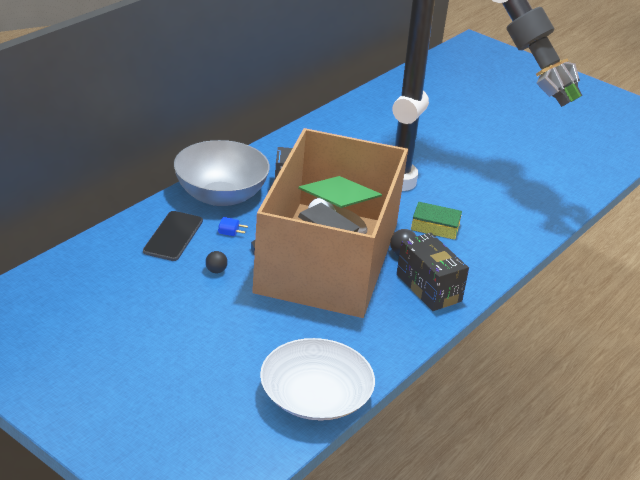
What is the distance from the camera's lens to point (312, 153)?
6.648 ft

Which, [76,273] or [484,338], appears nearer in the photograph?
[76,273]

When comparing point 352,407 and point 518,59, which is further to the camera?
point 518,59

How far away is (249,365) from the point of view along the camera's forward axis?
1717 millimetres

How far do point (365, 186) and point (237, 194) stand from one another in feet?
0.800

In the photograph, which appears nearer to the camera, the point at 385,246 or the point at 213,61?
the point at 385,246

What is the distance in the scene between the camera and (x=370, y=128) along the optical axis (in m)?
2.369

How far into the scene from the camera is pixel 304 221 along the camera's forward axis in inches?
69.26

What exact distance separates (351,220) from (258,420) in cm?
48.2

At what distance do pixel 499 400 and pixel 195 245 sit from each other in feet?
4.307

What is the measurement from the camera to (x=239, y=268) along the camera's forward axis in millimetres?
1921

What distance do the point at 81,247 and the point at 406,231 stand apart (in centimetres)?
59.2

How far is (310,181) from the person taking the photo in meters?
2.063

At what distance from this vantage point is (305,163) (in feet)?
6.702

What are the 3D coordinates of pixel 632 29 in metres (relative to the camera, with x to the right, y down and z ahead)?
(1.495, -1.007, 5.114)

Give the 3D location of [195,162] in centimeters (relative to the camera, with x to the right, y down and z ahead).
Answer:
(-24.8, -15.5, 213.2)

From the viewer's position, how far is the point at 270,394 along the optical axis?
1628 millimetres
